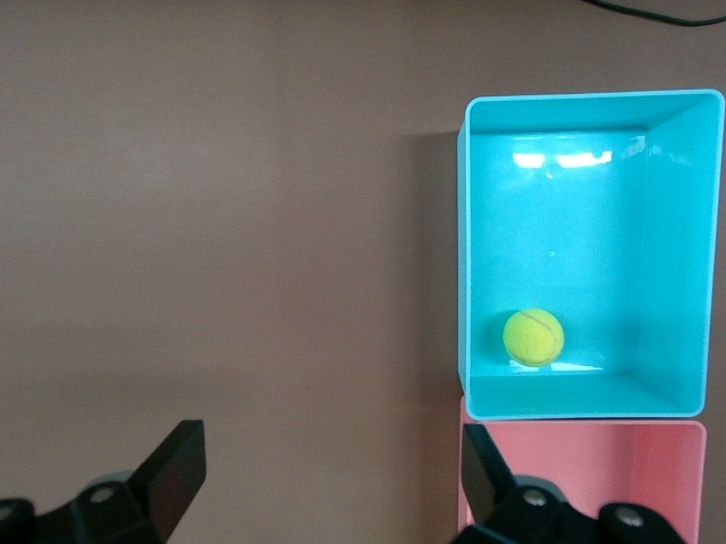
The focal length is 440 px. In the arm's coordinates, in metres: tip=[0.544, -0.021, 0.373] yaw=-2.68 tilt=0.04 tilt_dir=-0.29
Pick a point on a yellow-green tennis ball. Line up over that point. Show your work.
Yellow-green tennis ball: pixel (533, 331)
Where the gripper would land: (363, 295)
Offset right in the image ~ 0.189 m
Offset up in the image ~ -0.034 m
Image right, in the arm's axes = (cos(yaw), sin(yaw)) = (cos(-2.68), sin(-2.68)) = (-0.895, -0.445)
Image up, in the arm's axes = (-sin(yaw), cos(yaw)) = (0.445, -0.895)
Move = offset right * image right + offset up * image up = 0.189 * (-0.895, -0.445) + (-0.034) * (0.445, -0.895) = (-0.184, -0.054) m
Goal = tip + move = (0.544, -0.021) + (-0.184, -0.054) = (0.360, -0.075) m
Length of the move = sqrt((-0.184)**2 + (-0.054)**2) = 0.192 m
Lined up to begin with (within 0.02 m)? 0.192 >= 0.02, so no
